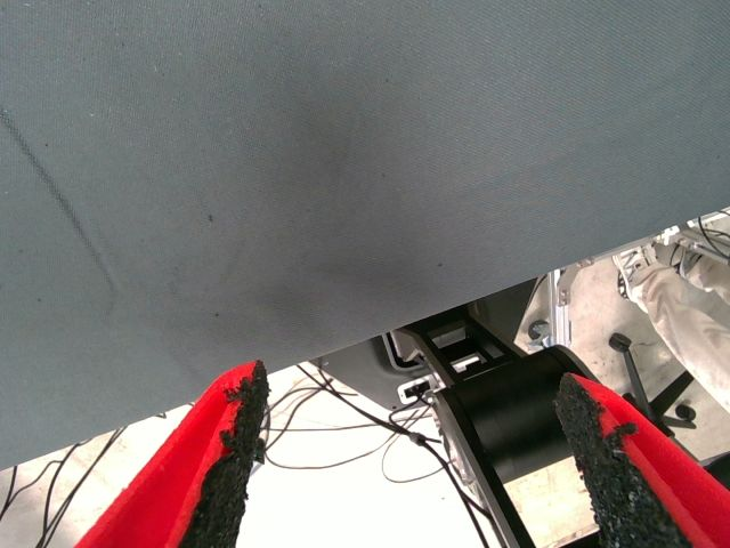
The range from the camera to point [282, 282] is 194 mm.
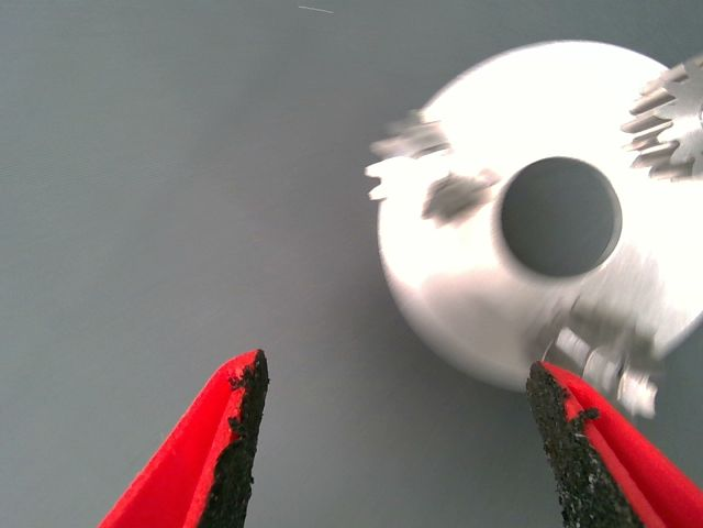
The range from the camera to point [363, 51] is 180 mm.
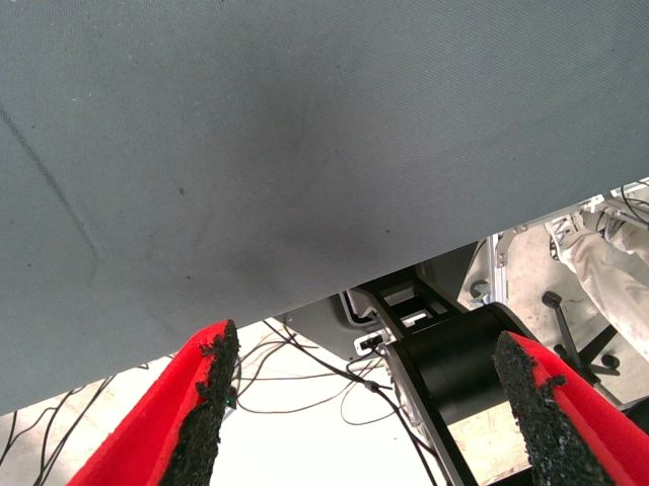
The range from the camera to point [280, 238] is 194 mm.
